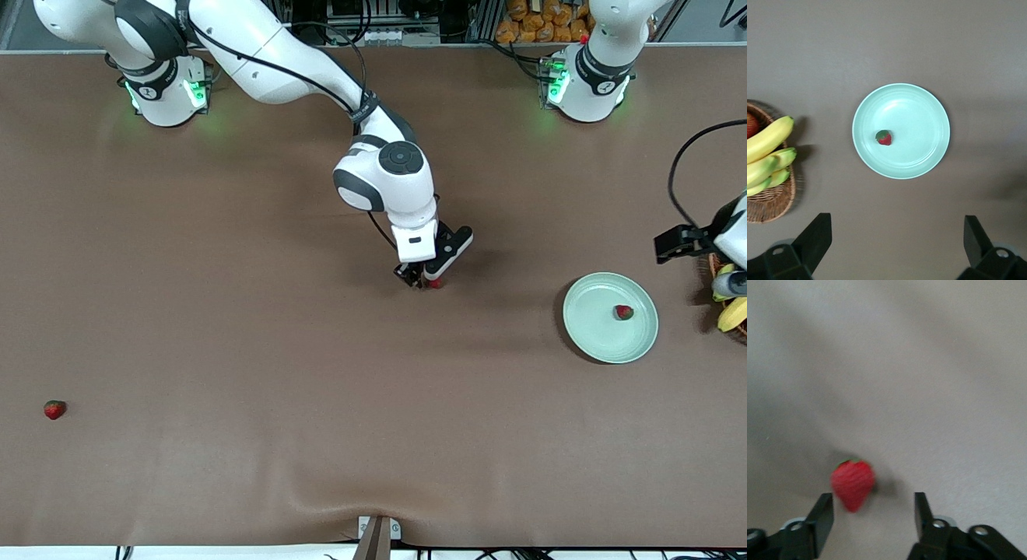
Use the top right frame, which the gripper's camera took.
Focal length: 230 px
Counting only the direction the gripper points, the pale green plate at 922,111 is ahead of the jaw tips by 12.3 in.
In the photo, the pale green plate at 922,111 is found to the right of the gripper.
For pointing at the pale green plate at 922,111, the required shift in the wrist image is up.
